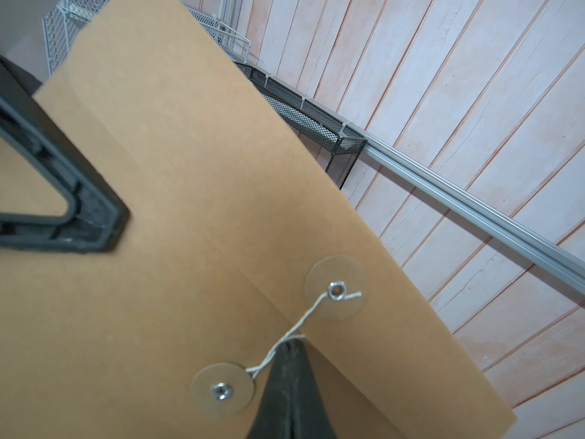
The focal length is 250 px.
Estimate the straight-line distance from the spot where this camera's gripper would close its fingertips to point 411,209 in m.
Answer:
0.467

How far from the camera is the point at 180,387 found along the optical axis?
0.294 feet

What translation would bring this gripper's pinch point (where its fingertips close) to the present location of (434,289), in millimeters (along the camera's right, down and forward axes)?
(289, 83, 405)

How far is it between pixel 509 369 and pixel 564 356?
8.2 cm

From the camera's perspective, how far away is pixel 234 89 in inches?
3.11

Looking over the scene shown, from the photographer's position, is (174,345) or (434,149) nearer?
(174,345)

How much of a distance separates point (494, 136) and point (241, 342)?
49.7cm

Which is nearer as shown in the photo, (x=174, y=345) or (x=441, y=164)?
(x=174, y=345)

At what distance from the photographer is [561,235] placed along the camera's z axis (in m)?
0.377

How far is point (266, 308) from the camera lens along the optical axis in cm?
8.4

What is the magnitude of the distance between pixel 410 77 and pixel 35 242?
1.742 ft

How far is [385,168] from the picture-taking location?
502mm

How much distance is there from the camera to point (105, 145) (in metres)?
0.078

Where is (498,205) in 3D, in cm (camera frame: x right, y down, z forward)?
(35.0, -2.3, 41.6)

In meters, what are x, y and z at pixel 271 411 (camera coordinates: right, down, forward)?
(-0.005, 0.046, 0.064)

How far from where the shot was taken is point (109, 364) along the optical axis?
0.284 ft

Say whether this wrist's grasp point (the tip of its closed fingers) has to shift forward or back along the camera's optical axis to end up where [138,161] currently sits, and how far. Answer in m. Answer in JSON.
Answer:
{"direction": "back", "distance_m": 0.017}

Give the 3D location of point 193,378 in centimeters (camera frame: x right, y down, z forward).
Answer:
(-3.6, 5.4, 8.9)

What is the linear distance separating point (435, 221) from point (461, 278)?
4.35 inches

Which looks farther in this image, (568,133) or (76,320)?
(568,133)

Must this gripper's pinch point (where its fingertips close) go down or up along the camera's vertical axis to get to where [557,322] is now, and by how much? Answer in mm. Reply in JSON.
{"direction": "down", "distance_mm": 104}

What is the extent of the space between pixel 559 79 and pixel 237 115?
507mm

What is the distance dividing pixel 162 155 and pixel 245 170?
0.088ft

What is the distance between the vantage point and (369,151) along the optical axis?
0.482 metres

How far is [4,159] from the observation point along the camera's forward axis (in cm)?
7.8
